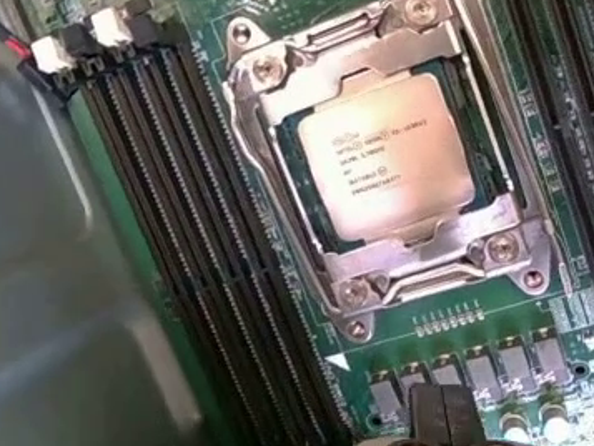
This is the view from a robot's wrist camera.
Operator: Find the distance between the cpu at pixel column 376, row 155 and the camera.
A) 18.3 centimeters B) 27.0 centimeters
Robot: A) 18.3 centimeters
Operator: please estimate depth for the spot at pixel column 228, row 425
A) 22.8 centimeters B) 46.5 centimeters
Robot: A) 22.8 centimeters
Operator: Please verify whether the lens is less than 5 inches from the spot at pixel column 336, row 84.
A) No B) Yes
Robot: A) No
